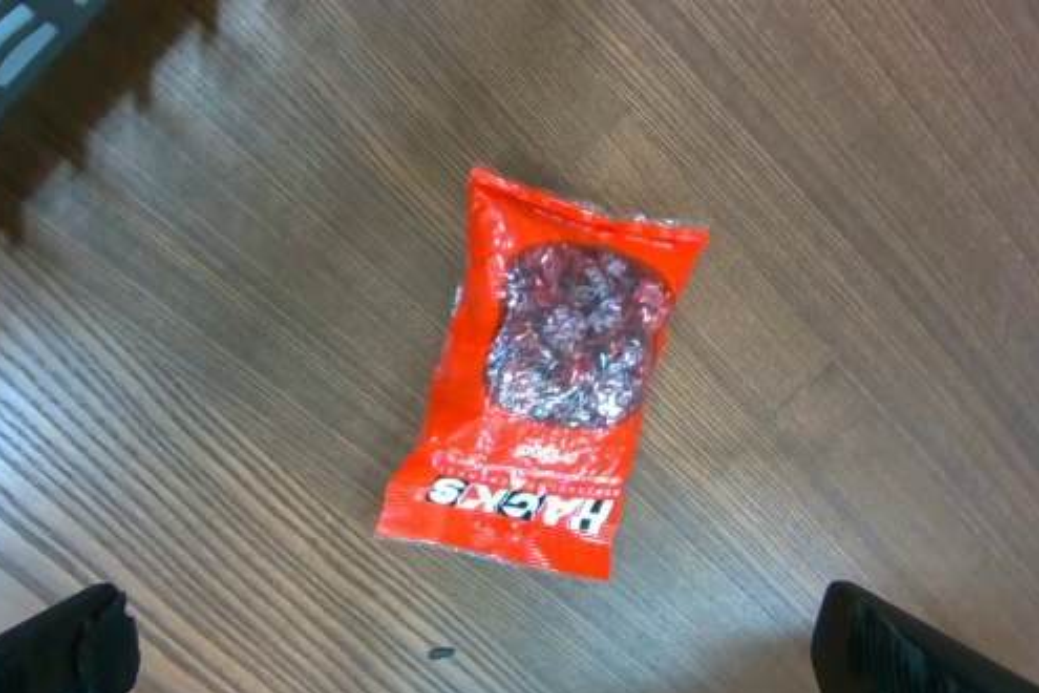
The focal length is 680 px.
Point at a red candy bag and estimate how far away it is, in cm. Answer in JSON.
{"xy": [546, 379], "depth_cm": 28.1}
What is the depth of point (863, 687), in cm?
8.3
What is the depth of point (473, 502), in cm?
30.0
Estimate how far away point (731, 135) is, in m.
0.312
